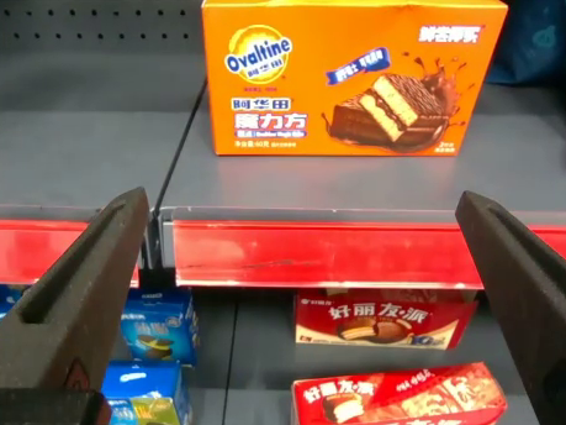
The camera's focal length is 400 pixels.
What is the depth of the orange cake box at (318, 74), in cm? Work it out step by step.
True span ≈ 17.1 cm
Edges: (207, 74), (485, 74)
Span in pixels = 485 − 207 = 278 px
Depth = focal length × true span ÷ span in pixels = 400 × 17.1 ÷ 278 = 24.6 cm
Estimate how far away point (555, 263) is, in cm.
8.9
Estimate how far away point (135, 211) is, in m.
0.109
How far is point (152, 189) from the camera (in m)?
0.260
